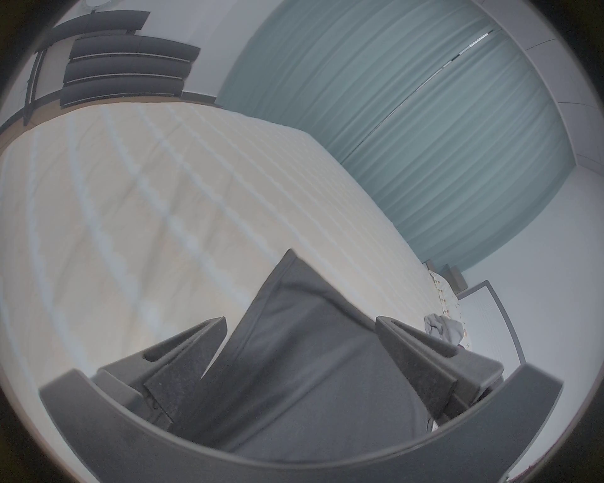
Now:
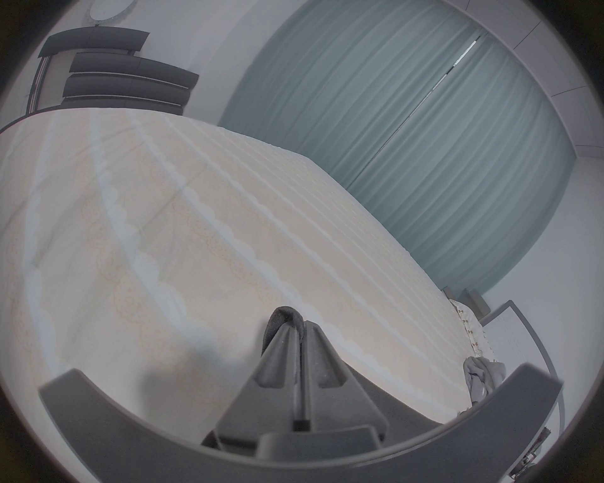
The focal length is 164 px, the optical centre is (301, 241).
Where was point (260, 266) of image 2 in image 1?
[280, 214]
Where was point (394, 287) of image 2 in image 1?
[366, 241]
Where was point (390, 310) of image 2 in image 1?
[357, 252]
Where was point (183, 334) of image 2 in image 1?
[254, 237]
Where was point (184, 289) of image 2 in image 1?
[251, 221]
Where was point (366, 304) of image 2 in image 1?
[339, 244]
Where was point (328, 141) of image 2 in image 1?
[328, 114]
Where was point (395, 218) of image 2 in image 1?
[386, 190]
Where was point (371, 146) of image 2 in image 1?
[369, 122]
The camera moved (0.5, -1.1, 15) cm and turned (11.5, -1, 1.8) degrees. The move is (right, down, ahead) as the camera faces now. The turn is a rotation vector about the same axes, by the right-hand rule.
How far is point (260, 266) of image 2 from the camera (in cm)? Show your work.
In image 1: (280, 214)
Lens distortion: small
Corrected for the turn = (280, 214) rotated by (-11.5, 1, -1.8) degrees = (283, 248)
Disparity in x = 283 - 260 = 23 px
Pixels from centre = 283 - 301 = -18 px
Depth = (focal length × move right - pixels from centre × move ahead) / disparity = (164 × 0.5 - (-18) × 15) / 23 = (82 - (-270)) / 23 = 352 / 23 = 15.3 cm
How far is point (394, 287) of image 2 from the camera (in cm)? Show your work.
In image 1: (366, 241)
Lens distortion: too large to triangulate
Estimated depth ≈ 32.3 cm
